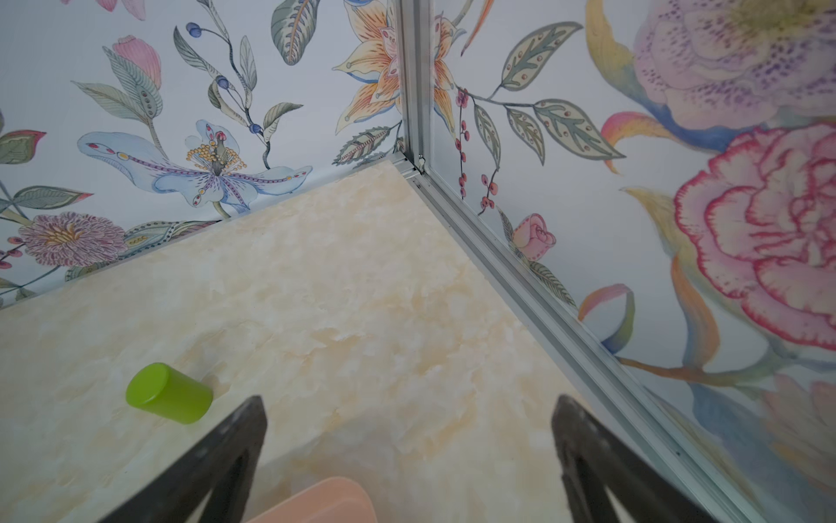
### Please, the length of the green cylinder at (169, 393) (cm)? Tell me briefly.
I make the green cylinder at (169, 393) about 6.2 cm.

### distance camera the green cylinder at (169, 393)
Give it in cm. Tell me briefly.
21.9 cm, roughly.

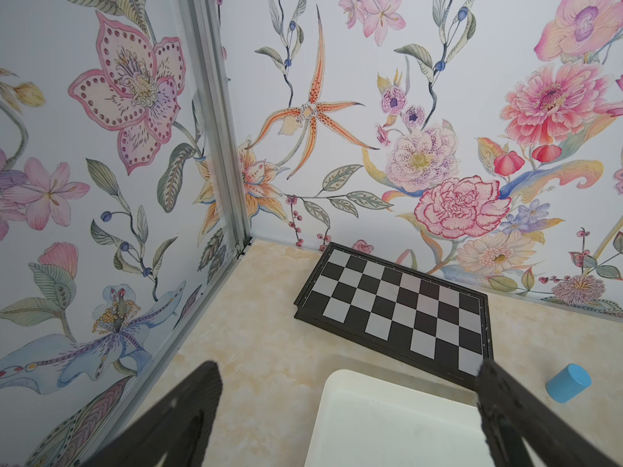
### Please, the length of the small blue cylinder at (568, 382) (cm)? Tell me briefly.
I make the small blue cylinder at (568, 382) about 6.2 cm.

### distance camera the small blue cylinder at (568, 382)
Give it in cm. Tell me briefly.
37.2 cm, roughly.

